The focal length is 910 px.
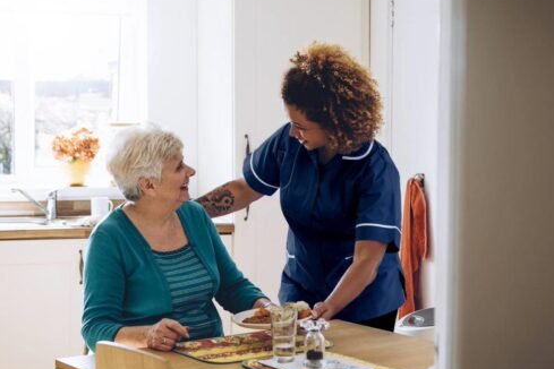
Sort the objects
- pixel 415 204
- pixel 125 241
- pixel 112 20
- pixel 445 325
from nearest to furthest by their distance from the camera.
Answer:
1. pixel 445 325
2. pixel 125 241
3. pixel 415 204
4. pixel 112 20

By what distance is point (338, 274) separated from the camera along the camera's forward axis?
2.57 m

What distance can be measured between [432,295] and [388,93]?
3.13 ft

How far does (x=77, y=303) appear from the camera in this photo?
3945mm

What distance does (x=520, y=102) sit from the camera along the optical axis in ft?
2.88

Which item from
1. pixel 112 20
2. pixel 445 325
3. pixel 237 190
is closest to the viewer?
pixel 445 325

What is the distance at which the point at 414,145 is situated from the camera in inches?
156

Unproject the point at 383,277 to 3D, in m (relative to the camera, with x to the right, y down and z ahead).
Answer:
(0.30, 0.26, 2.58)

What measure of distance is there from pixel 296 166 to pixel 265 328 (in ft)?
2.02

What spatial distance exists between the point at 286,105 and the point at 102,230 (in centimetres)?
63

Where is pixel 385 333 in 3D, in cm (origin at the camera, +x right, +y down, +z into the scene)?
(29, 40, 242)

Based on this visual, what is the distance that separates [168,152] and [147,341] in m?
0.56

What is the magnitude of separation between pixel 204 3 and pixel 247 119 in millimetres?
738

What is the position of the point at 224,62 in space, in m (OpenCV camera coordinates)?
(-0.24, -0.56, 4.19)

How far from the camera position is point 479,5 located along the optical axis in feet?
2.85

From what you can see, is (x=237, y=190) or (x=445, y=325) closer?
(x=445, y=325)

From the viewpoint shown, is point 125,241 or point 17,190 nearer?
point 125,241

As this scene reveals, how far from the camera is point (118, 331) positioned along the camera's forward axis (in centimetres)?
216

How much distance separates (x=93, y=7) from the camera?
184 inches

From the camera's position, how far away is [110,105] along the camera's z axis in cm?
474

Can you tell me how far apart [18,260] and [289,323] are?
2.12 metres

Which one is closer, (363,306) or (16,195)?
(363,306)

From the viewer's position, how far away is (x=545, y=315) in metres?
0.89
